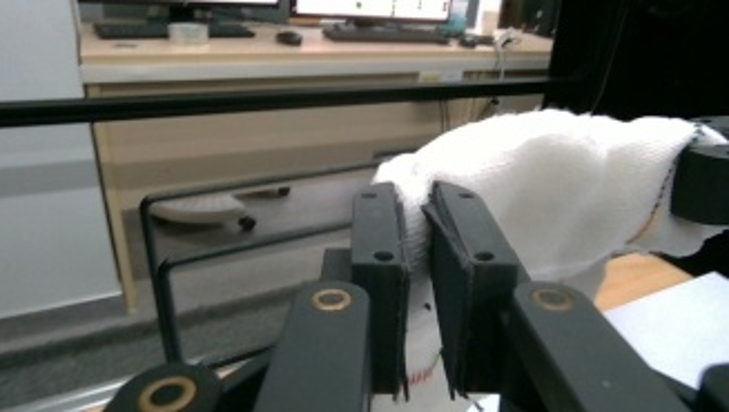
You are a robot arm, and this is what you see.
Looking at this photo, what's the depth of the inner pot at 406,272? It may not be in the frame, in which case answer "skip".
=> skip
Does this frame include the fabric? Answer yes or no.
=> Yes
